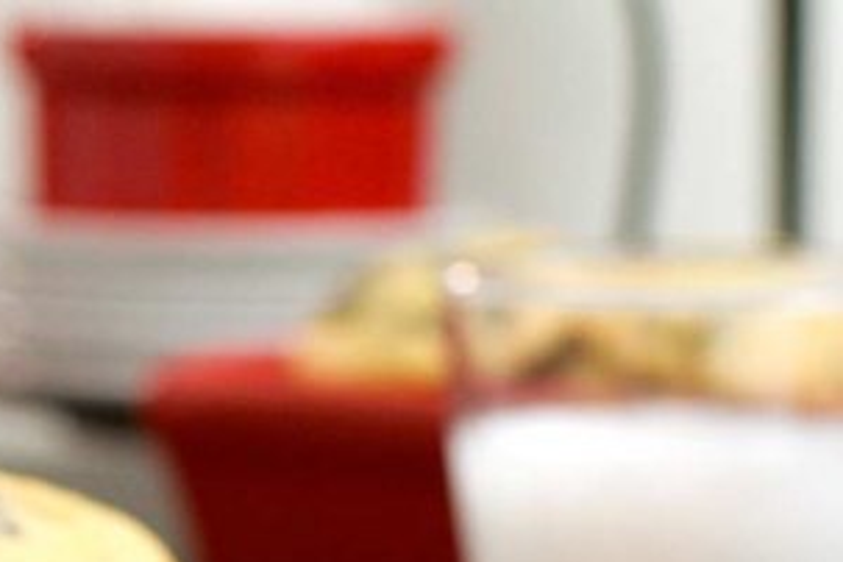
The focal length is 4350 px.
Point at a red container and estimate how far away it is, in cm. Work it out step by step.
Location: (232, 118)
Edges: (37, 118), (427, 118)
Size in pixels = 427 - 37 = 390 px
Real size ≈ 10.0 cm
Distance = focal length * real size / size in pixels = 4350 * 10.0 / 390 = 111.5 cm
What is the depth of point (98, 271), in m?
1.064
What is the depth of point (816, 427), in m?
0.735
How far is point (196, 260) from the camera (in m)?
1.060
